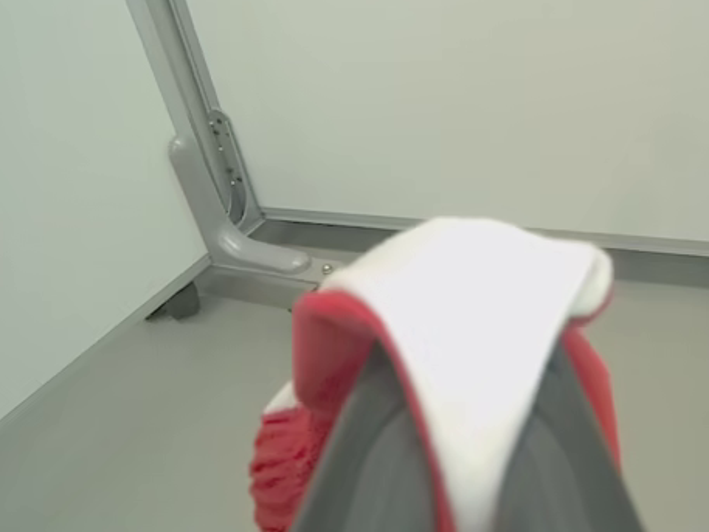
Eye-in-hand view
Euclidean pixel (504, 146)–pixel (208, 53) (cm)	43
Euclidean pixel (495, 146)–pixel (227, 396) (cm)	44
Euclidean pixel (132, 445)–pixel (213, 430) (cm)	10
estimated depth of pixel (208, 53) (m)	1.04
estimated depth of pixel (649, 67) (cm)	74
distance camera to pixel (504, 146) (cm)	89
